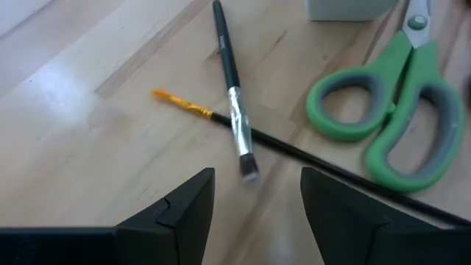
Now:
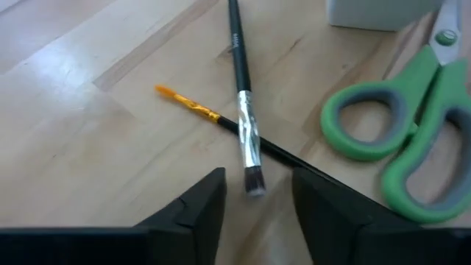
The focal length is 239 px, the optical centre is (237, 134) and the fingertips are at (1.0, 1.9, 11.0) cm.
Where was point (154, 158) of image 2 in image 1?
[155, 156]
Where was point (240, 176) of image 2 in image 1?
[235, 164]
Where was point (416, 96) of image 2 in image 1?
[393, 78]
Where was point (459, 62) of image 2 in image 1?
[430, 44]
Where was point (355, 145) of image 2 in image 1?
[340, 128]
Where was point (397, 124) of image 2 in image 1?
[376, 105]
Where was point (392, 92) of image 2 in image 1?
[371, 76]
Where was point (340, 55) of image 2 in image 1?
[320, 47]
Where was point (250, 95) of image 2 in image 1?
[239, 91]
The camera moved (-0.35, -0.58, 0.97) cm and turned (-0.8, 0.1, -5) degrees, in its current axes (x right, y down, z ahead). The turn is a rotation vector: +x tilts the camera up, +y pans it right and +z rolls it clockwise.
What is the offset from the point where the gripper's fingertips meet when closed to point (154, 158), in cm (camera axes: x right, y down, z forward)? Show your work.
Match in image 1: (155, 156)
Lens distortion: small
Without the rotation = (155, 156) rotated by (0.8, -0.1, 5) degrees = (153, 145)
Disparity in y = 145 - 158 = -13 px
Pixels from centre = 145 - 134 = 11 px
Depth = (focal length * move down - pixels from centre * move ahead) / disparity = (239 * (-0.58) - 11 * 0.97) / (-13) = (-138.62 - 10.67) / (-13) = -149.29 / (-13) = 11.5 cm
Right of the camera = (x - centre x) * depth / focal length = (154 - 237) * 11.5 / 239 = -4.0 cm
Down from the camera = (y - centre y) * depth / focal length = (158 - 134) * 11.5 / 239 = 1.2 cm
From the fingertips = (right, down, depth) - fingertips = (-4.0, 1.2, 11.5) - (1.0, 1.9, 11.0) = (-5.0, -0.7, 0.5) cm
If I closed now, would that point be between the fingertips? no
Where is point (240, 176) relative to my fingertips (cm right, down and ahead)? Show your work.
Match in image 1: (235, 164)
Lens distortion: small
Without the rotation = (235, 164) rotated by (0.8, -0.1, 5) degrees = (232, 160)
Disparity in y = 160 - 176 = -16 px
Pixels from centre = 160 - 134 = 26 px
Depth = (focal length * move down - pixels from centre * move ahead) / disparity = (239 * (-0.58) - 26 * 0.97) / (-16) = (-138.62 - 25.22) / (-16) = -163.84 / (-16) = 10.2 cm
Right of the camera = (x - centre x) * depth / focal length = (240 - 237) * 10.2 / 239 = 0.1 cm
Down from the camera = (y - centre y) * depth / focal length = (176 - 134) * 10.2 / 239 = 1.8 cm
From the fingertips = (right, down, depth) - fingertips = (0.1, 1.8, 10.2) - (1.0, 1.9, 11.0) = (-0.9, -0.1, -0.8) cm
If I closed now, would that point be between the fingertips? yes
